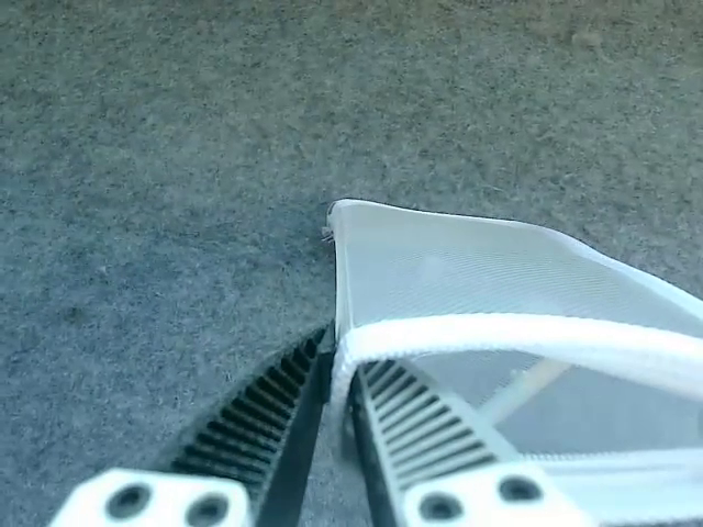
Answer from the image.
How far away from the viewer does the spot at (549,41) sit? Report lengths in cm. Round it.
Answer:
About 37cm.
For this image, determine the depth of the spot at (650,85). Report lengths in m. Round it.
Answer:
The camera is 0.36m from the spot at (650,85).
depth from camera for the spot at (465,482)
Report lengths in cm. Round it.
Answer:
It's 8cm away.
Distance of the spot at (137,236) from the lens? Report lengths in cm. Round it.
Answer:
The depth is 31cm.
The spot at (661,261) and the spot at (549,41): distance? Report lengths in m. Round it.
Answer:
0.18m or so.
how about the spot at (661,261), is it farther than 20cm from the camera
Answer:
Yes.
